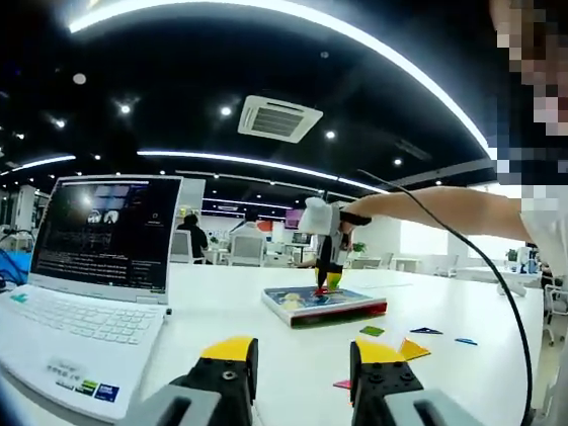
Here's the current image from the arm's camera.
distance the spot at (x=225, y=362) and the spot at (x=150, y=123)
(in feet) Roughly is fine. 12
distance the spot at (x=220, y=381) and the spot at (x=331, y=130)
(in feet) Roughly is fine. 10
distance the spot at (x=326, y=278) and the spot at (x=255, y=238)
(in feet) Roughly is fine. 7
